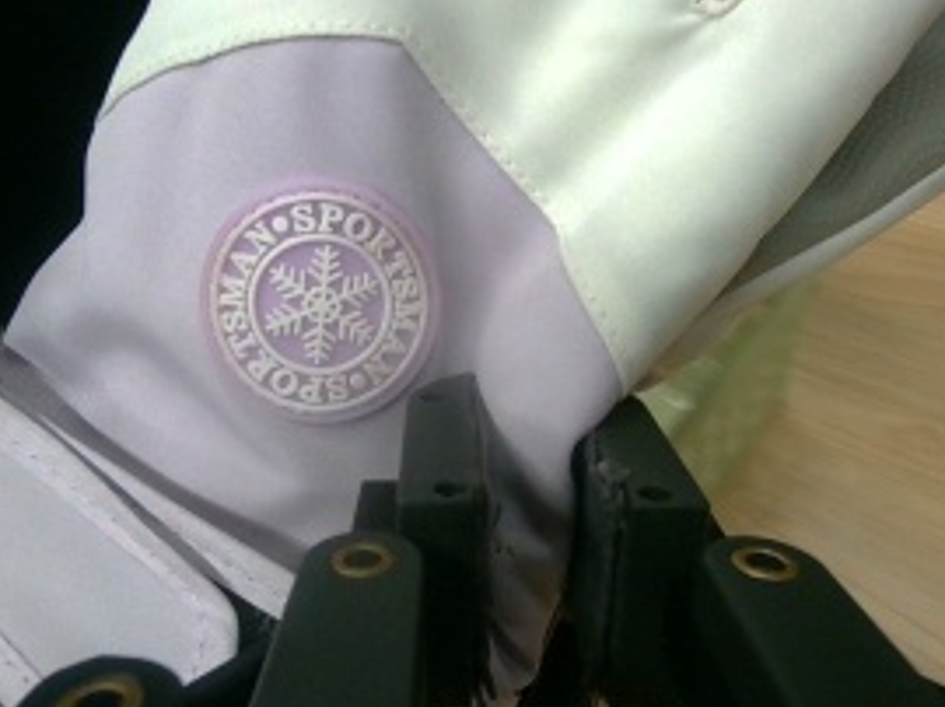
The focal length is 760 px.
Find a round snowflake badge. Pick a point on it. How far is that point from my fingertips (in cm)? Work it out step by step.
Where the fingertips would meet: pixel (503, 453), depth ≈ 11.2 cm
Round snowflake badge: pixel (316, 278), depth ≈ 9.1 cm
Forward = object depth - fingertip depth = 9.1 - 11.2 = -2.1 cm
Right of the fingertips ≈ -2.4 cm
Down from the fingertips ≈ -2.2 cm
Total distance = sqrt(forward^2 + right^2 + down^2) = sqrt((-2.1)^2 + (-2.4)^2 + (-2.2)^2) = 3.9 cm
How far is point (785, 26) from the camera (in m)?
0.084
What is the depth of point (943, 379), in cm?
28.4
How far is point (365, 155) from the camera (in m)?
0.089
